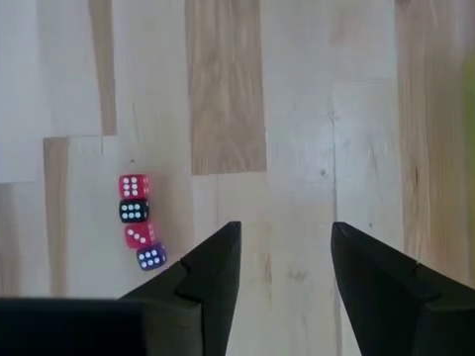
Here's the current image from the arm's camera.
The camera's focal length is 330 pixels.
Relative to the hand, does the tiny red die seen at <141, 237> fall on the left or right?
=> left
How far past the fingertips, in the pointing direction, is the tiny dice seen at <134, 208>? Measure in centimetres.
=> 7.1 cm
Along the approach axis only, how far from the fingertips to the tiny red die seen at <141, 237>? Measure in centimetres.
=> 6.6 cm
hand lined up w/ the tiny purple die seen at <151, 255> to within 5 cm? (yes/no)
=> no
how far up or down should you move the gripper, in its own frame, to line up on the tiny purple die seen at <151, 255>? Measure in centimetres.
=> down 5.0 cm
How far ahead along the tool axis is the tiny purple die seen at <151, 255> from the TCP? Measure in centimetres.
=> 6.3 cm
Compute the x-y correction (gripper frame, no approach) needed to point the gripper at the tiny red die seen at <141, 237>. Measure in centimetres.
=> left 7.8 cm, then down 4.0 cm
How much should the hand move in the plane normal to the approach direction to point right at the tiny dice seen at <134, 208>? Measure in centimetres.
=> left 8.2 cm, then down 2.4 cm
